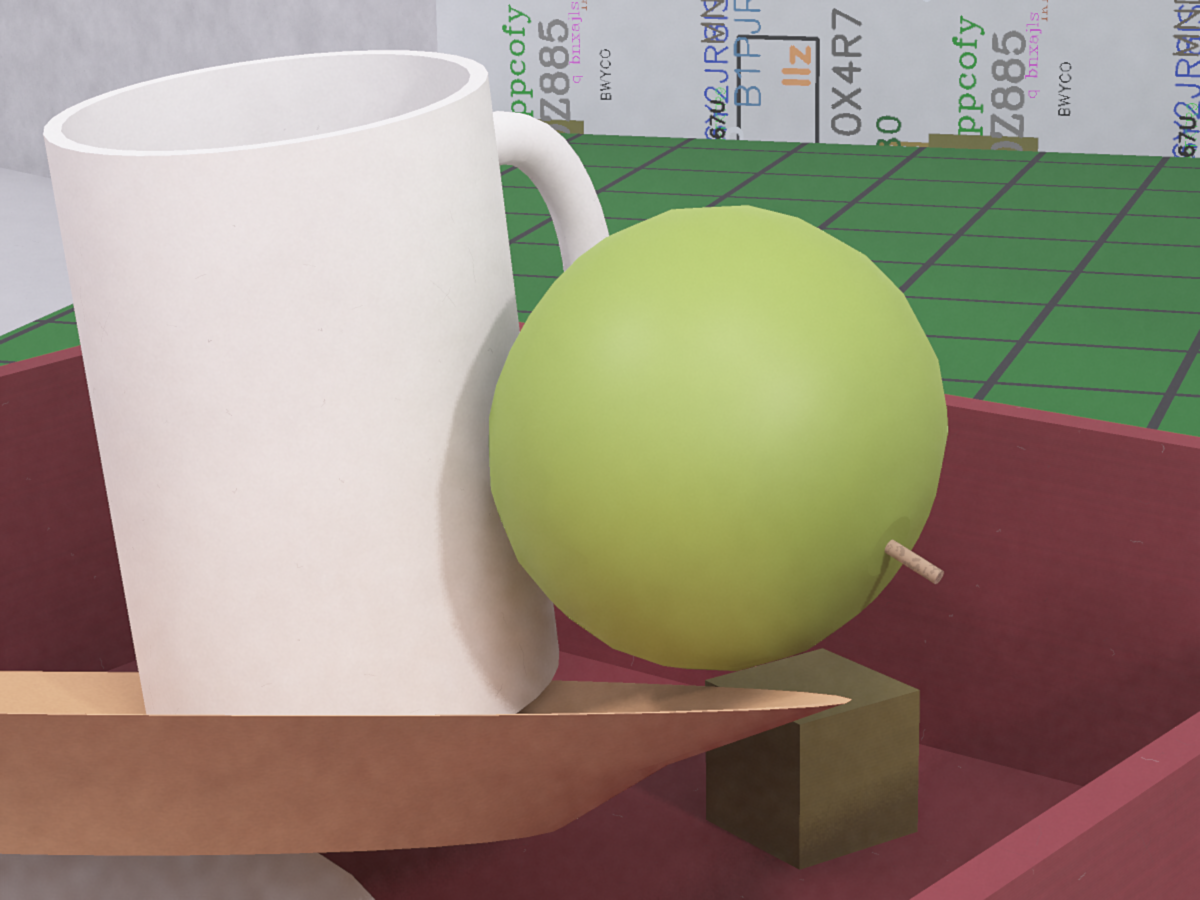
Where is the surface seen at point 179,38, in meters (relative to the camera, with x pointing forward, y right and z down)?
(4.818, -0.726, -0.711)

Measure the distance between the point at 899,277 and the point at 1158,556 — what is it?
48.4 centimetres

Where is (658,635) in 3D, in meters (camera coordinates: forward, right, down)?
(0.456, 0.010, 0.030)

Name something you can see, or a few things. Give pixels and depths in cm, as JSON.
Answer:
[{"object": "block", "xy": [820, 764], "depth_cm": 50.6}]

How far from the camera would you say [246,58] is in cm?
468.9

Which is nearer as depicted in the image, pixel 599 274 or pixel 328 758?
pixel 328 758

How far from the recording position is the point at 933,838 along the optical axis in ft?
1.71

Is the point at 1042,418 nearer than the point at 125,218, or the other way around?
the point at 125,218

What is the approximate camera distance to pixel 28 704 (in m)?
0.51

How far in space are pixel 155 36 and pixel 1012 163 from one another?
3.83m

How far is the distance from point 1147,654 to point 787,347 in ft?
0.42

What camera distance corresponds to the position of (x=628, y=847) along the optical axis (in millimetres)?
520

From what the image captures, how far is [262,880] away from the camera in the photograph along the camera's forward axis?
1.521 ft

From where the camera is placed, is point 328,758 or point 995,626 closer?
point 328,758

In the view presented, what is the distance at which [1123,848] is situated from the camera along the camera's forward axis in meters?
0.36

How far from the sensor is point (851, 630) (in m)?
0.57

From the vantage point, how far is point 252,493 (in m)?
0.47

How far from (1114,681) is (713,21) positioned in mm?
778
